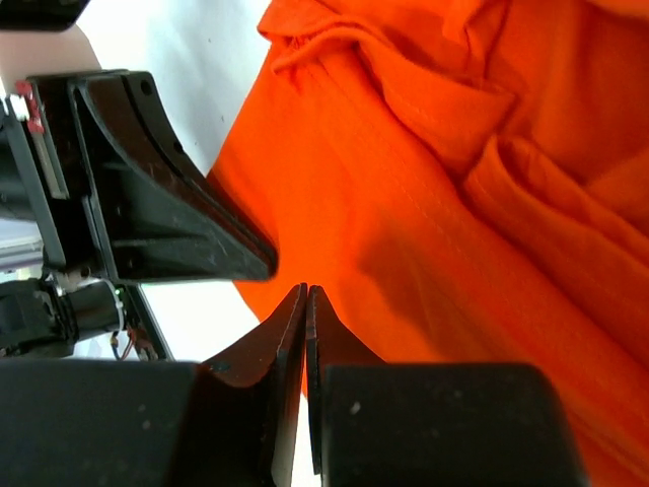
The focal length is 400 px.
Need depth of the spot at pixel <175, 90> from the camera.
Around 28.5 cm.
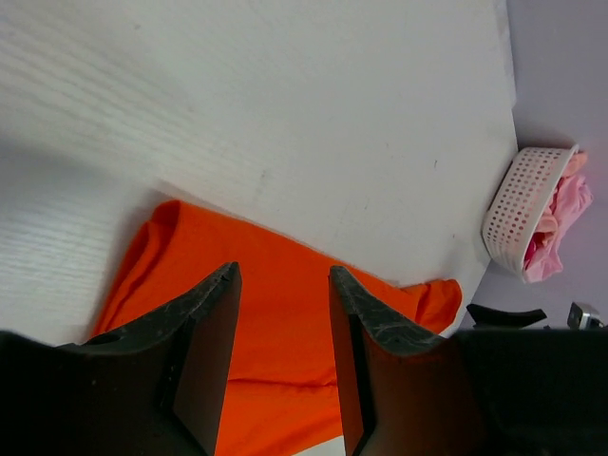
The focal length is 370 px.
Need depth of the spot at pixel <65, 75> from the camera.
Around 14.3 cm.
